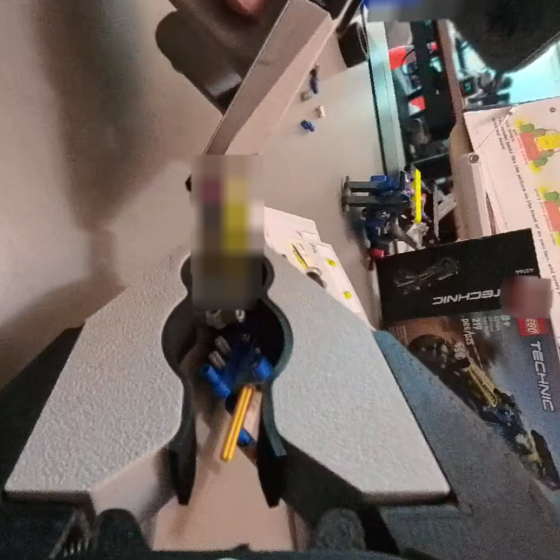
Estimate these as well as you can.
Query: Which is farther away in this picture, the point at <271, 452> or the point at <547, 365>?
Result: The point at <547, 365>
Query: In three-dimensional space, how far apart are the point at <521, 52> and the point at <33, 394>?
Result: Around 9.0 inches
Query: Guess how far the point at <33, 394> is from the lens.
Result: Around 2.9 inches
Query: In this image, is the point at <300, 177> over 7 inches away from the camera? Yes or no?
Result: Yes
